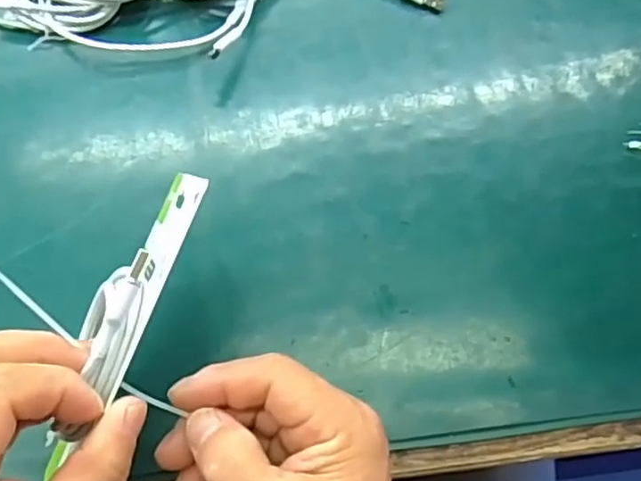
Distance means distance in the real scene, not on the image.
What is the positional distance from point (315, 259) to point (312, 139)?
8.1cm

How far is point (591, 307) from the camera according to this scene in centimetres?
39.2

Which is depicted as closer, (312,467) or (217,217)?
(312,467)

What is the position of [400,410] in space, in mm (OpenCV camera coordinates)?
(44, 93, 369)

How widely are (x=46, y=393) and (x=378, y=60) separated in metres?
0.306

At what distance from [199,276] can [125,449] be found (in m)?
0.143

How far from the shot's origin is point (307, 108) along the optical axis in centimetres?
43.0

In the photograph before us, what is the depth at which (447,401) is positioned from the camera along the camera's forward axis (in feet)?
1.216

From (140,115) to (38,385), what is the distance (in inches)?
9.31

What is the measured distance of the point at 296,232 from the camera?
0.403m

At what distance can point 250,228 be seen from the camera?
15.84 inches

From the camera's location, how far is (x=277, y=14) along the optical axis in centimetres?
45.7

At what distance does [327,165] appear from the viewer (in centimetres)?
41.8

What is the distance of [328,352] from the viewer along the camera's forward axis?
379 millimetres

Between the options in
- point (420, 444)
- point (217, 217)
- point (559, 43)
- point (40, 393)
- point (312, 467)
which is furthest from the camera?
point (559, 43)

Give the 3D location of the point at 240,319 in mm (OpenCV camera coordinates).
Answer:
(-48, 46, 385)

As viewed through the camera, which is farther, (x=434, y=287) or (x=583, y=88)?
(x=583, y=88)

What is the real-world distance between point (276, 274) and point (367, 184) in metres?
0.081

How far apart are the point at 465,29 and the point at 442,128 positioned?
8.4 centimetres

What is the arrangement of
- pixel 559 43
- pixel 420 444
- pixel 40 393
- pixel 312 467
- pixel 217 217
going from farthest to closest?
pixel 559 43 > pixel 217 217 > pixel 420 444 > pixel 312 467 > pixel 40 393

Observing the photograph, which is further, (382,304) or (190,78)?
(190,78)

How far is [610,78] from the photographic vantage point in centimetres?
43.9

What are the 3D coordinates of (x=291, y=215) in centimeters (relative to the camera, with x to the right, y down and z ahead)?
(-1.8, -1.6, 40.7)
